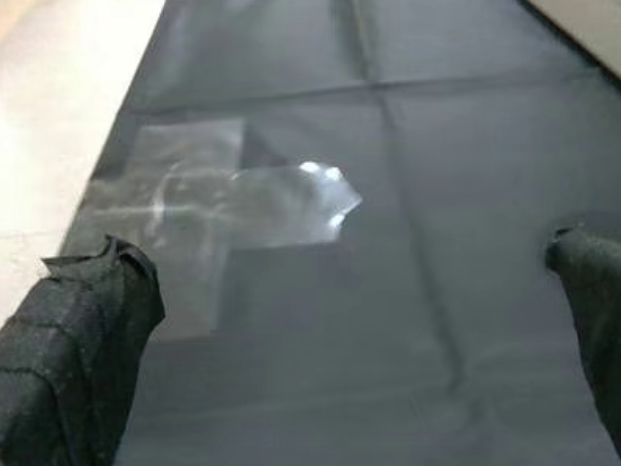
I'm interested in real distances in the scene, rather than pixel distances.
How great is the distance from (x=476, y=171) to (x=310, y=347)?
0.127m

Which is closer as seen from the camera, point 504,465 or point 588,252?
point 588,252

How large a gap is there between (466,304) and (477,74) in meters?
0.187

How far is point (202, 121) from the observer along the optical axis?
35.1cm

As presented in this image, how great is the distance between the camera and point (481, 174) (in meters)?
0.293

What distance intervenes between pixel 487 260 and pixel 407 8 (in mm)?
271

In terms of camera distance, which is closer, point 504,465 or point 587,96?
point 504,465

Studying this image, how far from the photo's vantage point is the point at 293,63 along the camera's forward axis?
40.2cm

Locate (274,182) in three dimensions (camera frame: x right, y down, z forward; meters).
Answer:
(-0.017, -0.023, 0.299)

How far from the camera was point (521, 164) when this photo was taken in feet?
0.972

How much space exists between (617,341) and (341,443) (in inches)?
4.76

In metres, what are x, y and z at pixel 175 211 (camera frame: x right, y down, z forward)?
(-0.060, -0.009, 0.286)

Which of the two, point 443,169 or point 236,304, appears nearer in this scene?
point 236,304

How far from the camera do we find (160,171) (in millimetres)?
315

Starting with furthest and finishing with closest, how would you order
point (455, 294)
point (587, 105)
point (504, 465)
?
point (587, 105)
point (455, 294)
point (504, 465)

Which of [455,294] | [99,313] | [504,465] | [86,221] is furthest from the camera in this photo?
[86,221]

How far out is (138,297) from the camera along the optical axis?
0.094 m

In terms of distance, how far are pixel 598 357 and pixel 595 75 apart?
12.23 inches

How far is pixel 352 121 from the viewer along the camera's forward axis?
1.115 feet

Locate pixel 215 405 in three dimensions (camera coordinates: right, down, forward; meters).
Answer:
(-0.030, 0.054, 0.205)

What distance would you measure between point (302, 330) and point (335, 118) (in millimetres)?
152

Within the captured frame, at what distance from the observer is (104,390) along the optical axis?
81 mm

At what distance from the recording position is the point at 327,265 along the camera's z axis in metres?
0.253
